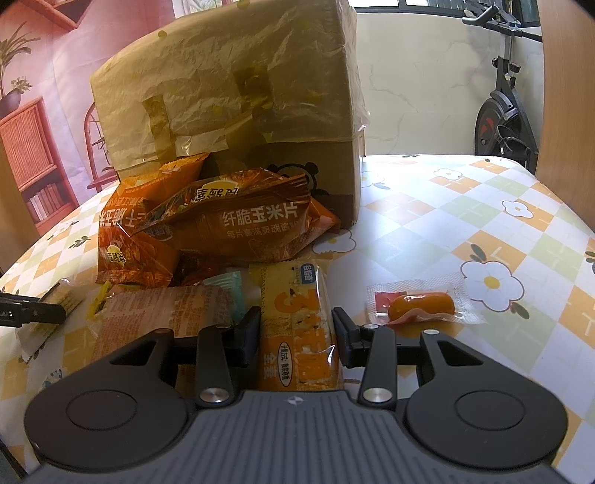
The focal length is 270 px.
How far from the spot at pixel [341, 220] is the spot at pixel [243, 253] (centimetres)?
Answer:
10.6 cm.
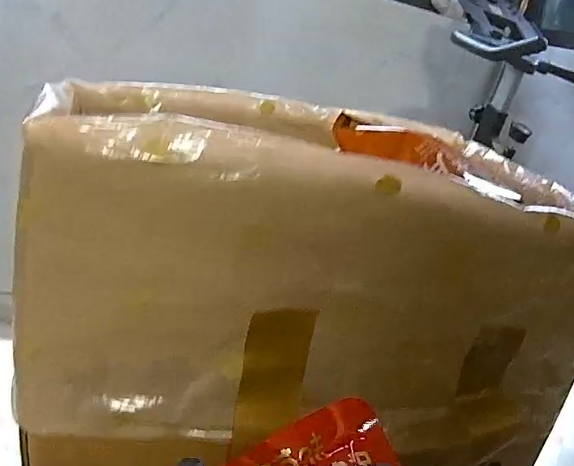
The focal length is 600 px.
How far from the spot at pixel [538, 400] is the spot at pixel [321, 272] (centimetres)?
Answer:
16.0 cm.
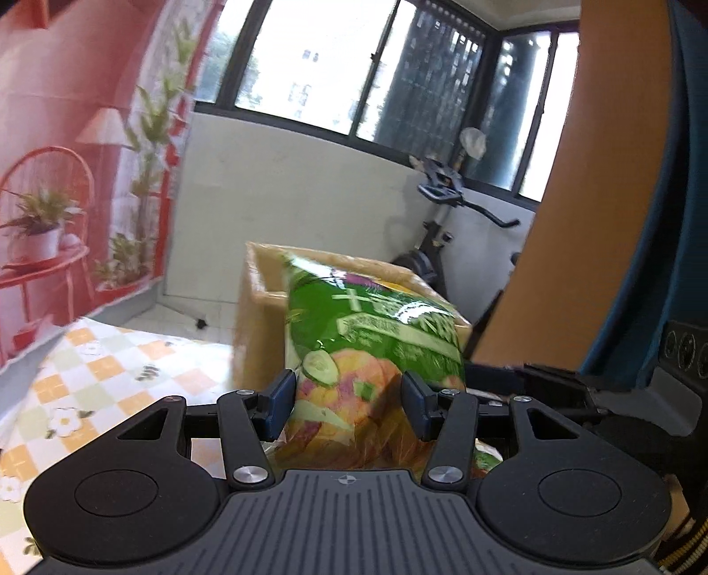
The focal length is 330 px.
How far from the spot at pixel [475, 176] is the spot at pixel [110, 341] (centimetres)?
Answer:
196.6 cm.
